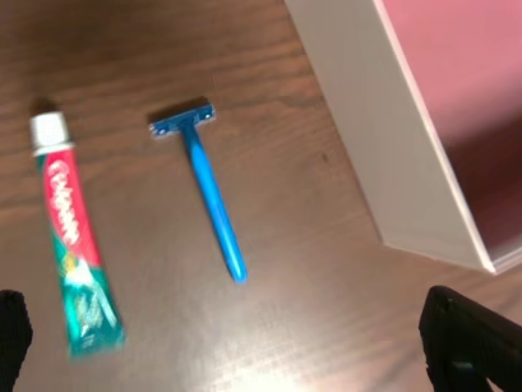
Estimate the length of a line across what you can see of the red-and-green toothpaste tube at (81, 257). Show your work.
Real span ≈ 14.2 cm
Edge pixels: (56, 112), (98, 351)
Apparent span = √((98 - 56)² + (351 - 112)²) = 243 px
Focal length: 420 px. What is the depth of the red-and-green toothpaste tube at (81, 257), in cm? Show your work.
Depth = focal length · real span / apparent span = 420 · 14.2 / 243 = 24.5 cm
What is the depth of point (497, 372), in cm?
7.0
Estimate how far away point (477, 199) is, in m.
0.286
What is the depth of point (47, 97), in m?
0.258
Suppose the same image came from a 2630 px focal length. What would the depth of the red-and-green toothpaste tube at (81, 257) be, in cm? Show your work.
Depth = focal length · real span / apparent span = 2630 · 14.2 / 243 = 153.7 cm
